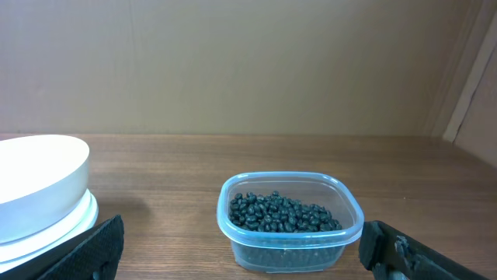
Say how far the tool tip is from the white bowl at (x=43, y=159).
0.399 metres from the fingertips.

